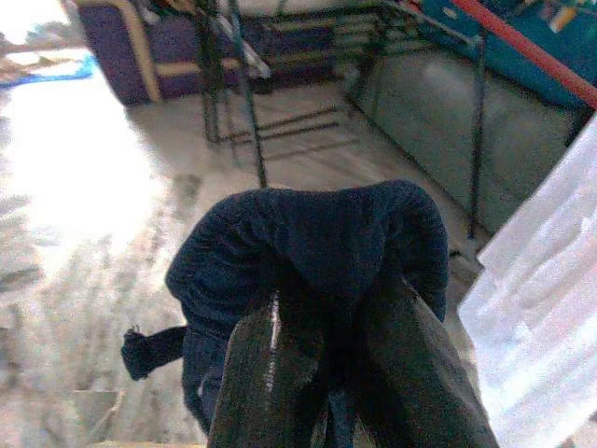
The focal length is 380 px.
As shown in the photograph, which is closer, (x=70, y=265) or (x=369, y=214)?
(x=369, y=214)

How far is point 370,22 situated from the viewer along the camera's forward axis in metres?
1.112

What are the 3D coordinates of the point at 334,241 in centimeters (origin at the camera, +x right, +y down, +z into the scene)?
(0.6, 0.3, 6.7)

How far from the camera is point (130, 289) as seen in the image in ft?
2.982

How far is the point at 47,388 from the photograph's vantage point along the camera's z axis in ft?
2.436

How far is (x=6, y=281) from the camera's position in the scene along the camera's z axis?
0.927 metres

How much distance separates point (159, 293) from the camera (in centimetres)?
90.0

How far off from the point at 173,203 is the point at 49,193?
1.284ft

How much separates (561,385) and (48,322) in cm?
97.5

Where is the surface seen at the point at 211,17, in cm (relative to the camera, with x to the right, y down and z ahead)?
(-20.6, -46.9, 85.7)

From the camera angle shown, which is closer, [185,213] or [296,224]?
[296,224]

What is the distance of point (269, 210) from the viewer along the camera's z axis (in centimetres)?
7.0

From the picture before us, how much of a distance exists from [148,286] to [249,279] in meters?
0.917

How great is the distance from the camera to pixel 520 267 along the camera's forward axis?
0.495m

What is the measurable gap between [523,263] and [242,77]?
52.7cm

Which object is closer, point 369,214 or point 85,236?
point 369,214

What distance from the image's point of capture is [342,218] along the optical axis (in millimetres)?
67

